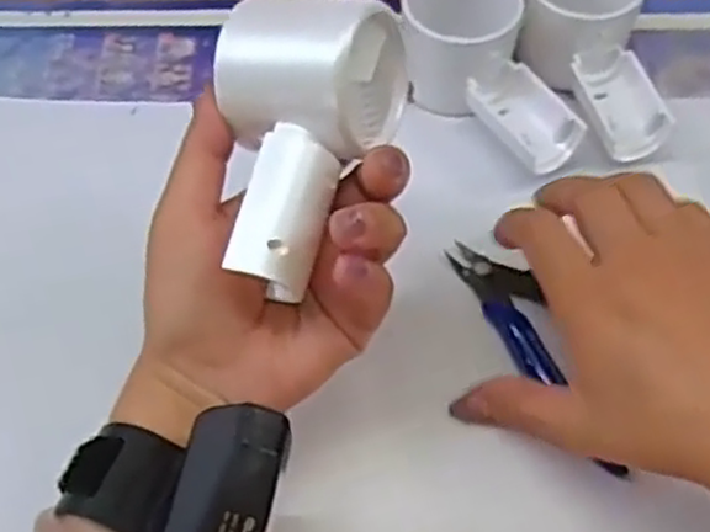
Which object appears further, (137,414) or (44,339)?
(44,339)

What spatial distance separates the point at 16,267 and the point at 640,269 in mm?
281

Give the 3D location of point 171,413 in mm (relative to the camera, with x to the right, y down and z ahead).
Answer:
(-65, 52, 313)

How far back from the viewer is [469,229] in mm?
431

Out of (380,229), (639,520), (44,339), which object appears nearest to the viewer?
(380,229)

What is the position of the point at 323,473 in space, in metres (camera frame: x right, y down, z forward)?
(-0.013, 0.086, 0.364)

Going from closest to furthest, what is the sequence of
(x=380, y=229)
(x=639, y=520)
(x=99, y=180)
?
(x=380, y=229) < (x=639, y=520) < (x=99, y=180)

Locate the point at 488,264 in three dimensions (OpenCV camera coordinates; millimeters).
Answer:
(62, -1, 416)

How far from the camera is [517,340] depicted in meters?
0.393

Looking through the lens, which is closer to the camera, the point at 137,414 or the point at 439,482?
the point at 137,414

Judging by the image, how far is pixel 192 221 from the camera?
12.70 inches

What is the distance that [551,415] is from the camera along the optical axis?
346 mm

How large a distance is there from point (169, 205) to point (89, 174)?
0.491 feet

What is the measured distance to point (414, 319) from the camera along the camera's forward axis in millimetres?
403

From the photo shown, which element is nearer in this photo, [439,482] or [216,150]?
[216,150]

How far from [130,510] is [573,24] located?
0.321 meters

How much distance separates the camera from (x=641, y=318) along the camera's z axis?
1.055ft

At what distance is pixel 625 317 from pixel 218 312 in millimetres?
148

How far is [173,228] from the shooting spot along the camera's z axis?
322 mm

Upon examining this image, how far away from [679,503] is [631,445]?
45 millimetres

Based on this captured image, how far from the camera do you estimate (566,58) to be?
1.517 feet

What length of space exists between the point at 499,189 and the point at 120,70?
22.0cm

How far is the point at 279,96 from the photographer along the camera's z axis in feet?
1.053
